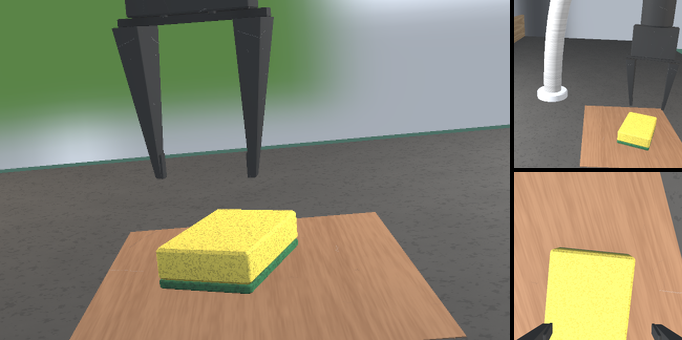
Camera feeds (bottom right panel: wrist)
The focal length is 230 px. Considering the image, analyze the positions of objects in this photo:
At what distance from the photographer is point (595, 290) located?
18.5 cm

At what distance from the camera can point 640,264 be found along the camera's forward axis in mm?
212

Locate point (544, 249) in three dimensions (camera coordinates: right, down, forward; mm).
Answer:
(-48, -6, 211)

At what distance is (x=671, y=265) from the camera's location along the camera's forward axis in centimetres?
21.1

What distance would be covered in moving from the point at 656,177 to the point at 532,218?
0.381 feet

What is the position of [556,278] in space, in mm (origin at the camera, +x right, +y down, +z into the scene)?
(-33, 18, 185)

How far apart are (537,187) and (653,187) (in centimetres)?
10.2

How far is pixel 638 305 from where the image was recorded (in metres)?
0.215

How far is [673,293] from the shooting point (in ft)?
0.701

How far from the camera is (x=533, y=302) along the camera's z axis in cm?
21.6

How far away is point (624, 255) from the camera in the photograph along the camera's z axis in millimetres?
186

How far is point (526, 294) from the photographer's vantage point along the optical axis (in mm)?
215

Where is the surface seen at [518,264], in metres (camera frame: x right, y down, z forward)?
(-0.073, 0.008, 0.213)

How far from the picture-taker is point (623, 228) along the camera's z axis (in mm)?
209
